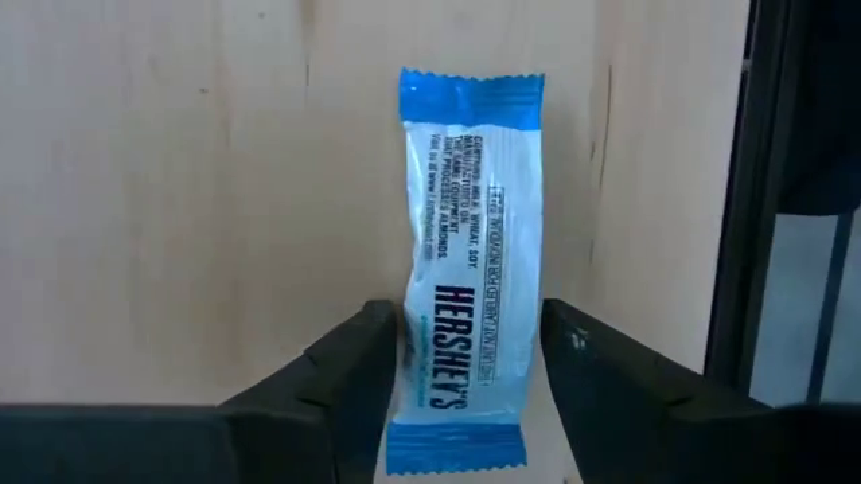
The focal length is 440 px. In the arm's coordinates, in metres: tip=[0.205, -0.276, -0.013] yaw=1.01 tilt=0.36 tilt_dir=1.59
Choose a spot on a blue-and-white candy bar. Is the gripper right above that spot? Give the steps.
Blue-and-white candy bar: pixel (468, 256)
Where the gripper would land: (473, 321)
Error right in the picture ≈ -0.006 m
Error up in the picture ≈ 0.020 m
Picture right, in the arm's axes = (cos(yaw), sin(yaw)) = (cos(1.01), sin(1.01)) = (0.532, 0.847)
Picture up, in the arm's axes = (-sin(yaw), cos(yaw)) = (-0.847, 0.532)
Move = error right × picture right + error up × picture up = -0.006 × (0.532, 0.847) + 0.020 × (-0.847, 0.532) = (-0.020, 0.006) m
New position = tip + move = (0.205, -0.276) + (-0.020, 0.006) = (0.185, -0.270) m
Length of the move = √((-0.020)² + 0.006²) = 0.021 m
Lined up (within 0.02 m)? 0.021 ≥ 0.02, so no
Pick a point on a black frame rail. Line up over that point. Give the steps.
Black frame rail: pixel (767, 202)
Where the gripper would land: (473, 321)
Error right in the picture ≈ 0.091 m
Error up in the picture ≈ 0.028 m
Picture right, in the arm's axes = (cos(yaw), sin(yaw)) = (cos(1.01), sin(1.01)) = (0.532, 0.847)
Picture up, in the arm's axes = (-sin(yaw), cos(yaw)) = (-0.847, 0.532)
Move = error right × picture right + error up × picture up = 0.091 × (0.532, 0.847) + 0.028 × (-0.847, 0.532) = (0.025, 0.092) m
New position = tip + move = (0.205, -0.276) + (0.025, 0.092) = (0.230, -0.184) m
Length of the move = √(0.025² + 0.092²) = 0.095 m
Lined up already (within 0.02 m)? 0.095 ≥ 0.02, so no
